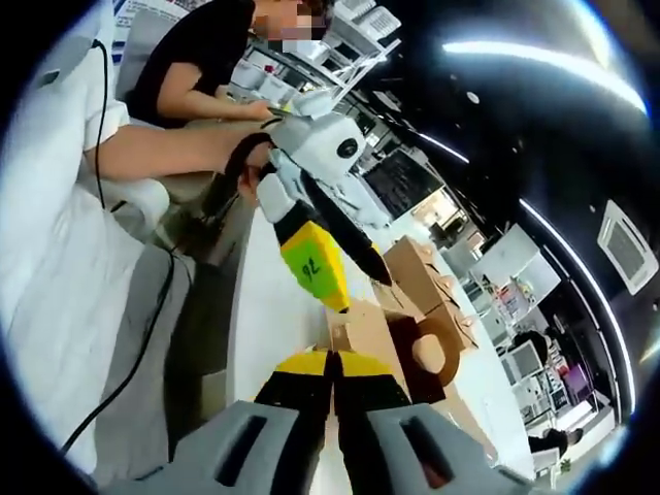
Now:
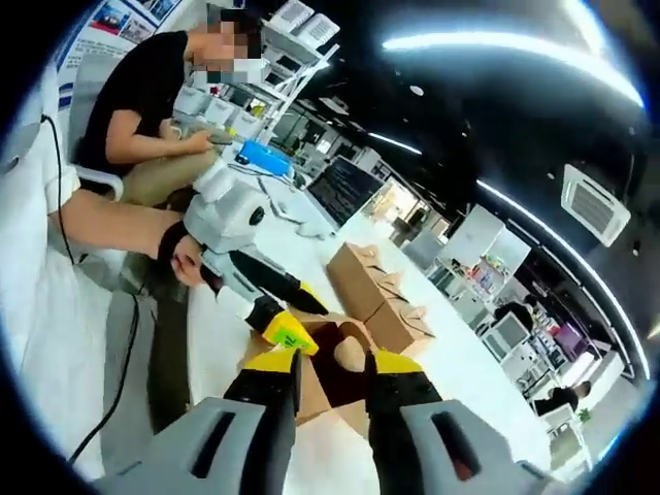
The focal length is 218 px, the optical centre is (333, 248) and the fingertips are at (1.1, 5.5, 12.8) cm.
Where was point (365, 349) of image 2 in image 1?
[445, 349]
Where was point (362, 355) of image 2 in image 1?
[442, 356]
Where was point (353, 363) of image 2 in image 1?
[431, 364]
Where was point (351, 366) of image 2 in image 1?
[428, 367]
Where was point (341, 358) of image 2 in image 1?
[420, 356]
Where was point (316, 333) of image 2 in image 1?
[392, 322]
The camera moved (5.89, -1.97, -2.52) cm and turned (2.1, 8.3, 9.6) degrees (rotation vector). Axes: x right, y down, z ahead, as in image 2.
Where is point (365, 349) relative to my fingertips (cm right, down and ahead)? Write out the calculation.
Same point in image 1: (445, 349)
Lens distortion: too large to triangulate
Depth by eye ≈ 19.4 cm
Right of the camera ≈ 3.1 cm
Down from the camera ≈ 9.8 cm
From the fingertips = (right, down, depth) − fingertips = (3.1, 9.8, 19.4) − (1.1, 5.5, 12.8) = (2.0, 4.3, 6.6) cm
Would the fingertips close on that exact spot? no
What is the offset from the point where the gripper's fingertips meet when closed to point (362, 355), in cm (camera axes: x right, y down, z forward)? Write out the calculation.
Same point in image 1: (442, 356)
Lens distortion: too large to triangulate
Depth by eye ≈ 19.0 cm
Right of the camera ≈ 2.8 cm
Down from the camera ≈ 10.3 cm
From the fingertips = (right, down, depth) − fingertips = (2.8, 10.3, 19.0) − (1.1, 5.5, 12.8) = (1.7, 4.8, 6.2) cm
Would the fingertips close on that exact spot? no
